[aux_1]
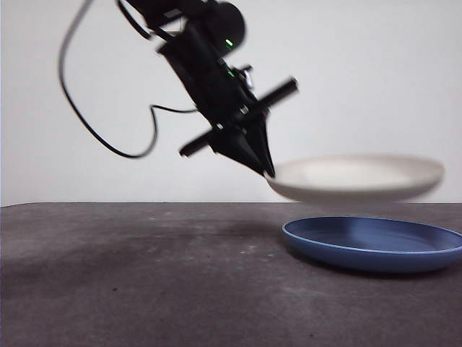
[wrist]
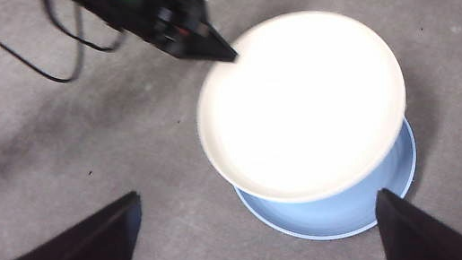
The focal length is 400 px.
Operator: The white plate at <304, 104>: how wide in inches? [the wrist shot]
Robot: 7.7 inches.
